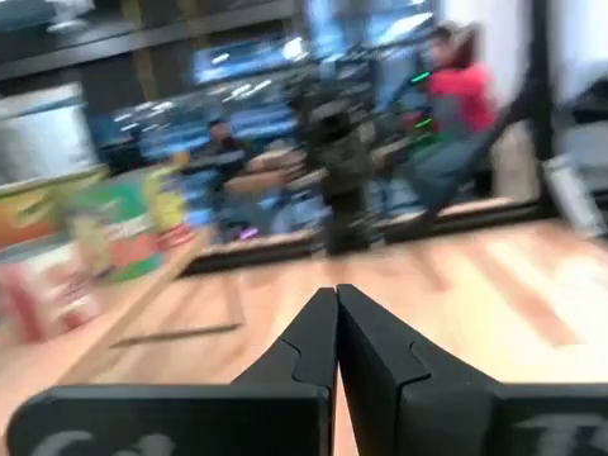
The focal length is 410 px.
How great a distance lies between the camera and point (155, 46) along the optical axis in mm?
4357

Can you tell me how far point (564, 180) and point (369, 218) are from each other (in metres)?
0.33

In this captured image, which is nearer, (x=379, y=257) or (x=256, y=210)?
(x=379, y=257)

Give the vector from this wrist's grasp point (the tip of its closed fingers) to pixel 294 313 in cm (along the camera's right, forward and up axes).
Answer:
(-2.1, 45.8, -9.8)

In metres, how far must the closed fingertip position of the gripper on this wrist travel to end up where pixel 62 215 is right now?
0.39

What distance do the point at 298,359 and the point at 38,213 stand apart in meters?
0.41

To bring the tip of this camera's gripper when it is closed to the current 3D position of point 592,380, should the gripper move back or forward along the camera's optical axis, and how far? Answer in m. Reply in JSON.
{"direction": "forward", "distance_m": 0.240}

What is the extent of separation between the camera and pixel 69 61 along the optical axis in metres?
4.40

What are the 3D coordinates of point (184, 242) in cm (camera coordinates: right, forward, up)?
(-13.3, 45.3, -1.6)

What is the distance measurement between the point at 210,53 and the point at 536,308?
178.23 inches

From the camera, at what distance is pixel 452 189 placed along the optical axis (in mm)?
738

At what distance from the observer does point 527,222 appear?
0.74 m

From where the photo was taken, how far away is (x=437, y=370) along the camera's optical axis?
62mm

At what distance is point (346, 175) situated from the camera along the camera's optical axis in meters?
0.56

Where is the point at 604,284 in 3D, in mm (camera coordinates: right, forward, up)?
(359, 492, -67)

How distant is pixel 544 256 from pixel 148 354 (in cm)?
56.8

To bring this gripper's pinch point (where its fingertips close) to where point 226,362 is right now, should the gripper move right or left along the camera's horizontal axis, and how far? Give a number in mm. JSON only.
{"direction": "left", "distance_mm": 100}

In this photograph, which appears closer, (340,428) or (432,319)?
(340,428)

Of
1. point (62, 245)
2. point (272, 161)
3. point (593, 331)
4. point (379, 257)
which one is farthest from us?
point (272, 161)

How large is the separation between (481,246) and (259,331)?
1.283ft

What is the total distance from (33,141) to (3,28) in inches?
48.38

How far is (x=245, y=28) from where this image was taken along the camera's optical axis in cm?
429.3

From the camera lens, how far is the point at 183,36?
14.175ft

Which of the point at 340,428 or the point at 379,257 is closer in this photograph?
the point at 340,428

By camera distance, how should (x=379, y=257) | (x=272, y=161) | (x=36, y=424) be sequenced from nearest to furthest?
(x=36, y=424) → (x=379, y=257) → (x=272, y=161)

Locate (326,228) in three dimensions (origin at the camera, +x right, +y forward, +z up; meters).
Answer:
(0.041, 0.776, -0.001)

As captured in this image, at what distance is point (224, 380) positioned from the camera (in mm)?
442
